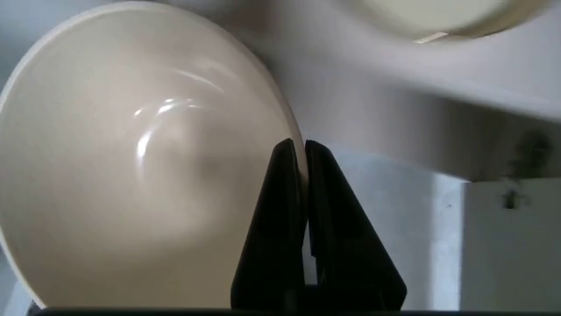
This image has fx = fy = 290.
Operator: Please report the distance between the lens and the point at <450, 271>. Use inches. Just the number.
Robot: 21.9
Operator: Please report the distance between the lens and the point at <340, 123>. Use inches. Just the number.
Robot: 15.9
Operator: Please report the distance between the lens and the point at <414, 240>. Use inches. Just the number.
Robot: 22.4
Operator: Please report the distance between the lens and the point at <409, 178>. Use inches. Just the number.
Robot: 22.6
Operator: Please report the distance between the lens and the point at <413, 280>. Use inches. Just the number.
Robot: 22.2
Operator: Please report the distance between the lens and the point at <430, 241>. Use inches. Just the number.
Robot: 22.2
